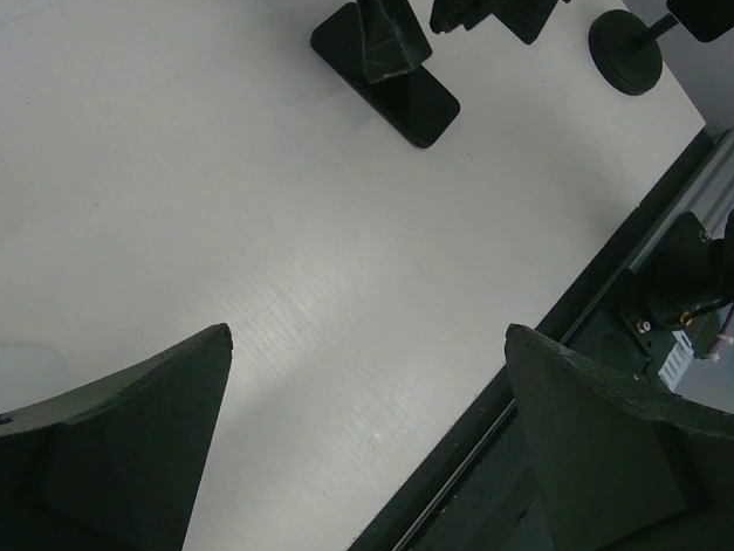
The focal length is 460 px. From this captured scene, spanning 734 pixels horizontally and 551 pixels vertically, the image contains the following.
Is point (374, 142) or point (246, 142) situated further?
point (374, 142)

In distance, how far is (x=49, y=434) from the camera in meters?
0.07

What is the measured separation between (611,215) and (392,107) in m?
0.28

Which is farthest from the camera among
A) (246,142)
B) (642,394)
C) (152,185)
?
(246,142)

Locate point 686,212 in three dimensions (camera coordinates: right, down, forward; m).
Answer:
(0.391, -0.077, 0.552)

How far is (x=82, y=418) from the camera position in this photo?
0.08 metres

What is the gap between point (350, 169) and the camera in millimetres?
399

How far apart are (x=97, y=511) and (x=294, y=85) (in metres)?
0.38

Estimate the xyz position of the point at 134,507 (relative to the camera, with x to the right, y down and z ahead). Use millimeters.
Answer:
(-46, 45, 89)

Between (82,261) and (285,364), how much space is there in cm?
15.4

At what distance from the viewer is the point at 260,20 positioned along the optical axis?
1.300 feet

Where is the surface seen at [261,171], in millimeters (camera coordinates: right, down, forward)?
(-84, -83, 369)

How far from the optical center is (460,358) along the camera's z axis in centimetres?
40.1

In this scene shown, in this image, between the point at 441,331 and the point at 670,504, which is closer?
the point at 670,504

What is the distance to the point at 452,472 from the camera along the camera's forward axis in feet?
1.24

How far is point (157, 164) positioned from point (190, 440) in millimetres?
278

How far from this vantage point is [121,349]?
30.5 cm

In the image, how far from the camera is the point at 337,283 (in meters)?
0.37

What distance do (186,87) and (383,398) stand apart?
290 millimetres

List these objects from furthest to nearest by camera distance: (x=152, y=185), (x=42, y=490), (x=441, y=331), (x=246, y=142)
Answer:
1. (x=441, y=331)
2. (x=246, y=142)
3. (x=152, y=185)
4. (x=42, y=490)

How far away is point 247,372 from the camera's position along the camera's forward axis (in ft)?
1.09

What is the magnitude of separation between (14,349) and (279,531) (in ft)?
0.68

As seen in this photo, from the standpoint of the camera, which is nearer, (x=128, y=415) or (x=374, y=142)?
(x=128, y=415)
